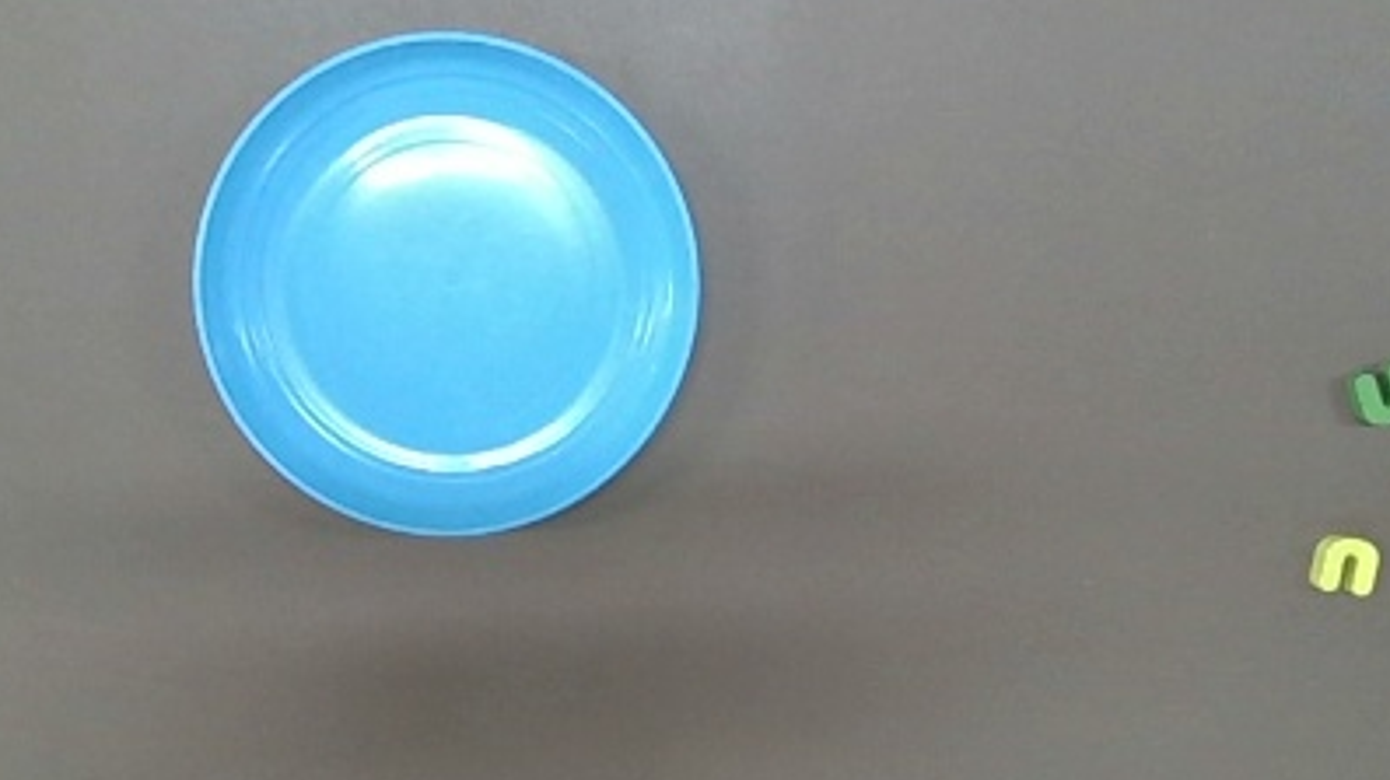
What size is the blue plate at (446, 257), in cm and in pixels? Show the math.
Real size ~ 19.7 cm
Edge pixels: (194, 283), (698, 283)
Size in pixels = 698 - 194 = 504 px
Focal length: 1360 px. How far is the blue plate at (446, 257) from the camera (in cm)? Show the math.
Depth = focal length * real size / size in pixels = 1360 * 19.7 / 504 = 53.2 cm
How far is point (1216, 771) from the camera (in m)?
0.58
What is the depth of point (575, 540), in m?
0.57
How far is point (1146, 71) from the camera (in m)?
0.54
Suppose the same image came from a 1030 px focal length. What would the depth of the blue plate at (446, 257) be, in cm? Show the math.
Depth = focal length * real size / size in pixels = 1030 * 19.7 / 504 = 40.3 cm
